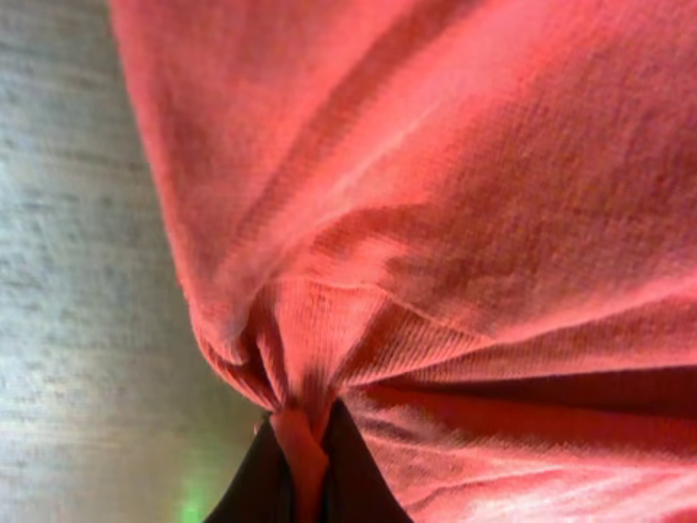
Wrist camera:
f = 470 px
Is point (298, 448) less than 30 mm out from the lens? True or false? False.
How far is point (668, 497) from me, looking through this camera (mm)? Around 137 mm.
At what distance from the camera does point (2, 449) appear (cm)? Around 10.1 cm.
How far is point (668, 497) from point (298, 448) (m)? Around 0.121 m.
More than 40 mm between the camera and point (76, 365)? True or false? True.
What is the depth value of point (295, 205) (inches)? Around 2.7 in.
